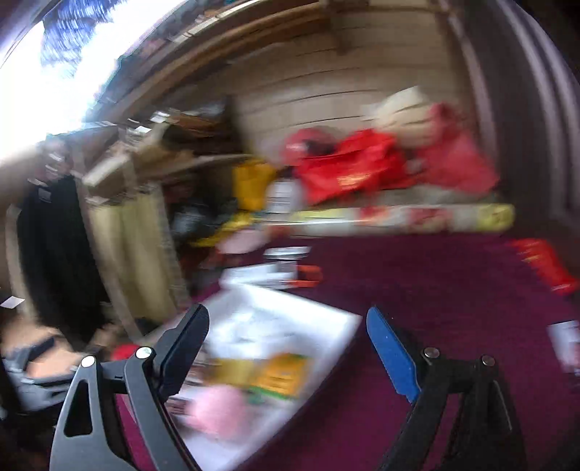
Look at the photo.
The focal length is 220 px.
Comparing pixel column 235, row 210 with pixel column 193, row 248, the object at greater depth is pixel column 193, row 248.
Pixel column 179, row 263 is at a depth of 108.7 cm.
The camera sees pixel column 346, row 301 at a depth of 39.4 cm.
Comparing pixel column 459, row 308 and pixel column 368, row 280, the more distant object is pixel column 368, row 280.
The distance from pixel column 179, row 263 to pixel column 346, row 301 is 97.2 cm.
In the real scene, pixel column 193, row 248 and pixel column 374, row 186 are separated by 97.7 cm, point to point.
A string stretched from pixel column 235, row 210 to pixel column 459, row 308 would measure 93.4 cm.
